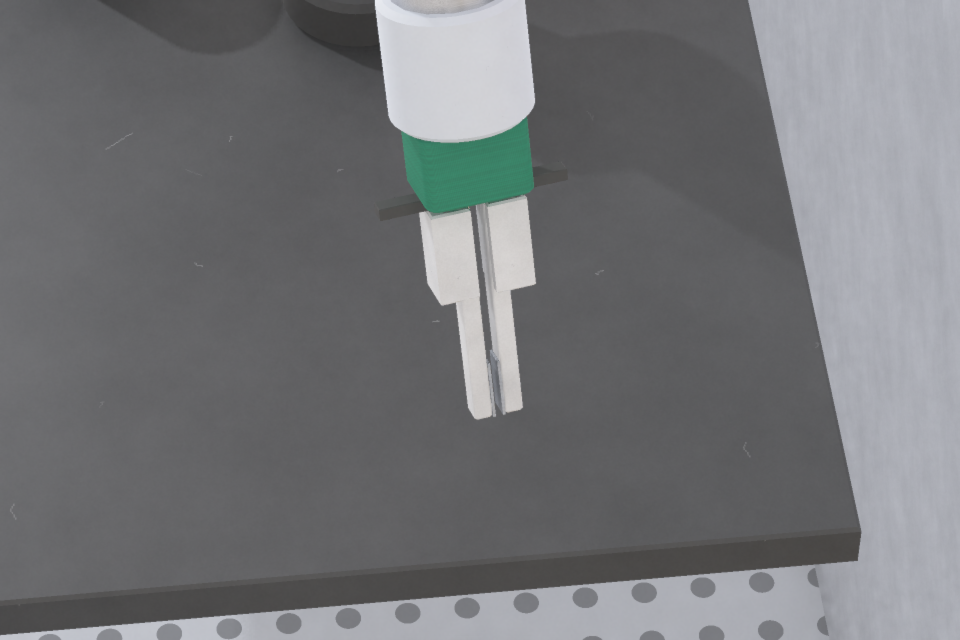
Between the spot at 366,10 and the spot at 420,179, the one more in the foreground is the spot at 420,179.
The spot at 442,71 and the spot at 564,177 sit about 0.1 m from each other.
Between the spot at 810,86 and the spot at 564,177, the lens is nearest to the spot at 564,177.
Measured point to point, the spot at 810,86 and the spot at 459,262 are 1.3 m apart.
